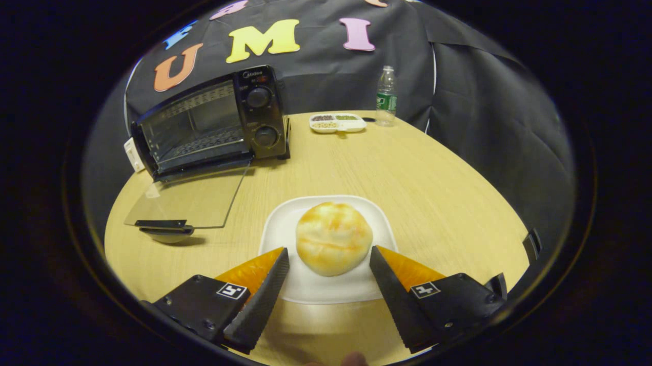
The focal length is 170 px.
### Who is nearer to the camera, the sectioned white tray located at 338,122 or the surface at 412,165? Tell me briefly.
the surface at 412,165

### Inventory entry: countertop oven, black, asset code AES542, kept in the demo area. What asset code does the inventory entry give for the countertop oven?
The asset code is AES542.

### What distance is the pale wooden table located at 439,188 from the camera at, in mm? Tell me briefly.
Around 226 millimetres.

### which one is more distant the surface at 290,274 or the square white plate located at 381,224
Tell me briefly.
Farther: the square white plate located at 381,224

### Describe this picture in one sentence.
Two gripper jaws reach toward a round bun on a white plate, on a wooden table that also holds a black toaster oven, a clear bottle and a small white tray.

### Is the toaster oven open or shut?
Open

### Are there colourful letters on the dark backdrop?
Yes, there are.

